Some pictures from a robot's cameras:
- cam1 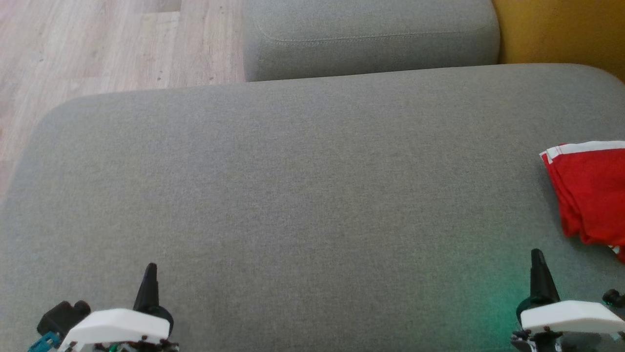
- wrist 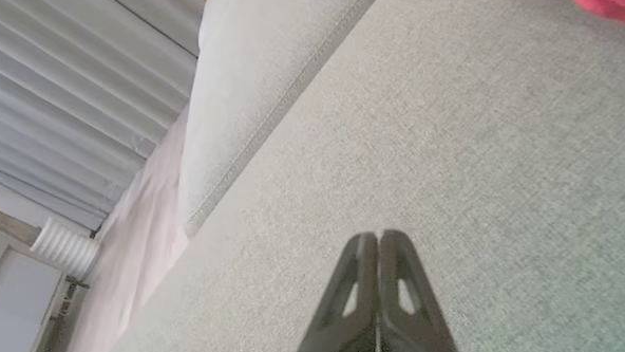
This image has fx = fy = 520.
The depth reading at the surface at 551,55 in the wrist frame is 20.3 centimeters.
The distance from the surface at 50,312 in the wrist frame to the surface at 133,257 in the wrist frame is 70.7 centimeters.
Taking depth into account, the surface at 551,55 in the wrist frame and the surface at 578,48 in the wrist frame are 1.1 centimeters apart.
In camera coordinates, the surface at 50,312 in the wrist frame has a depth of 298.2 centimeters.
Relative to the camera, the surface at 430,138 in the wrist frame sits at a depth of 23.9 centimeters.
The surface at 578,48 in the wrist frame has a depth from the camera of 19.4 centimeters.
